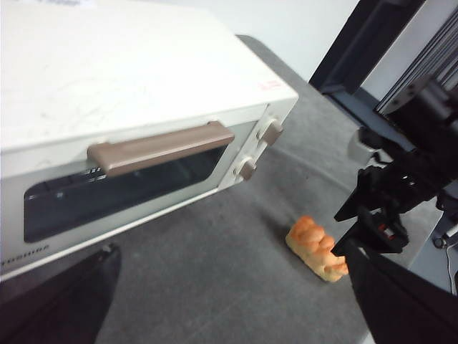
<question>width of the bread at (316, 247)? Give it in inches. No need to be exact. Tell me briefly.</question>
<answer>Close to 2 in.</answer>
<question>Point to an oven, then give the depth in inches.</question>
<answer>(129, 86), 11 in</answer>
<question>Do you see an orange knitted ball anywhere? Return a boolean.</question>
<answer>false</answer>
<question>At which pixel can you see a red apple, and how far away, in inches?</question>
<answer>I don't see any red apple in this image.</answer>
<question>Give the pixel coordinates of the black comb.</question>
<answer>This photo doesn't show any black comb.</answer>
